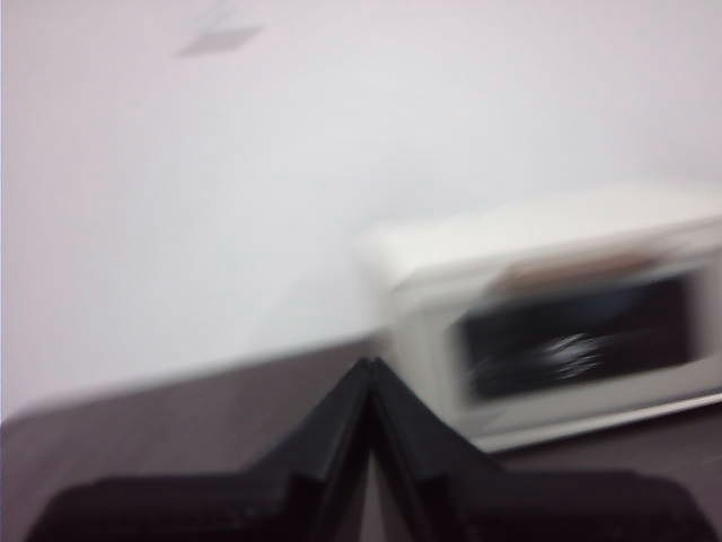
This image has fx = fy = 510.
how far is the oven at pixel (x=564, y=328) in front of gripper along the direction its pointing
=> roughly 29.0 centimetres
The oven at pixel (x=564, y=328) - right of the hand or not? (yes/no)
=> yes
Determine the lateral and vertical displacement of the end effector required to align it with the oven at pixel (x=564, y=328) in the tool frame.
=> 16.6 centimetres right / 12.8 centimetres down
